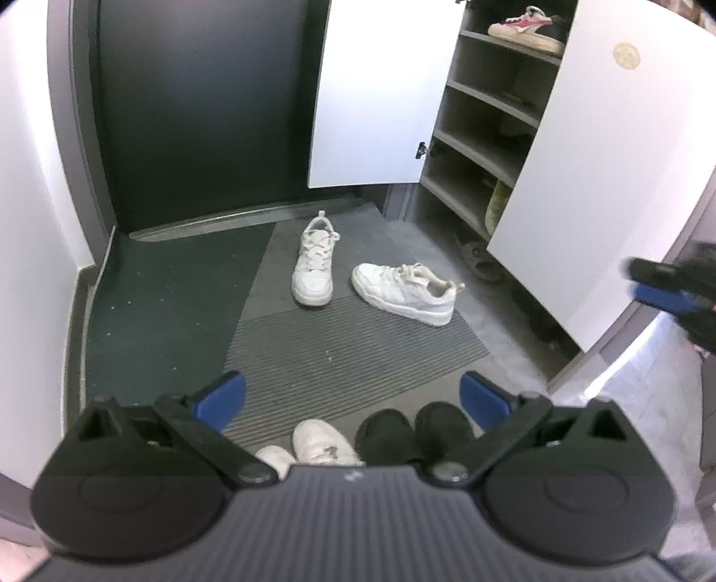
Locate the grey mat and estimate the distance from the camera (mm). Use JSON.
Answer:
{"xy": [340, 340], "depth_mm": 780}

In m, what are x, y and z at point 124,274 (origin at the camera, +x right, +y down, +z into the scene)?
(-0.663, -0.061, 0.785)

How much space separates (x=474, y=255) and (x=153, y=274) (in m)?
1.003

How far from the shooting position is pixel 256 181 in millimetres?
1034

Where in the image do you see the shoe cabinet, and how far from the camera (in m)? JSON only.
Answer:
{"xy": [483, 134], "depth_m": 0.984}

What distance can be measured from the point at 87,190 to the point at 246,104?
0.523 metres

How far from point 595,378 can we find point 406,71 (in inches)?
42.29

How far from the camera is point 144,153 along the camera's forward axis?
779 mm

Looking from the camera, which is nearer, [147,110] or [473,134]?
[147,110]

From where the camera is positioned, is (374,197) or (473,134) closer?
(473,134)

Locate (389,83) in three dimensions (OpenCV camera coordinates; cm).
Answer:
(9.5, -58.4, 77.8)

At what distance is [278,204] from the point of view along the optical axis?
1.133 metres

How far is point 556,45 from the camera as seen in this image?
0.480m

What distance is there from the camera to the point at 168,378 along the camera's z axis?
2.053 feet

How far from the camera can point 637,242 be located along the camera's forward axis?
0.465m

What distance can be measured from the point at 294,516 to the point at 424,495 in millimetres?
25

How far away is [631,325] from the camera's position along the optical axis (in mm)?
751

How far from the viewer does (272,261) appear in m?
0.931

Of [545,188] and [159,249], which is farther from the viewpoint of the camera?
[159,249]
